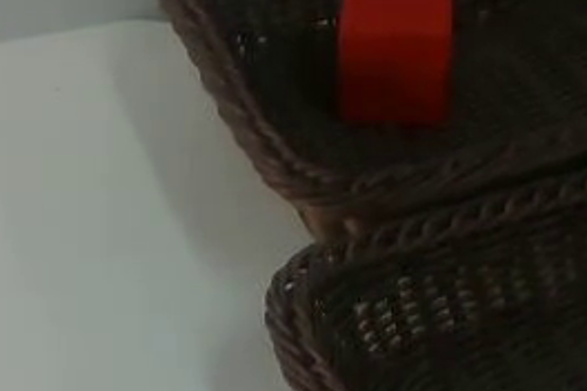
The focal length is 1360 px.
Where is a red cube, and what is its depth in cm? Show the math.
Location: (399, 43)
Opposite edges: (336, 45), (449, 48)
Size in the image = √((449 − 336)² + (48 − 45)²) = 113 px
True size ≈ 4.9 cm
Depth = focal length × true size / size in the image = 1360 × 4.9 / 113 = 59.0 cm
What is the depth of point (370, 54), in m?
0.592
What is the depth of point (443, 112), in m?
0.619
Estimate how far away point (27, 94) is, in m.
0.662
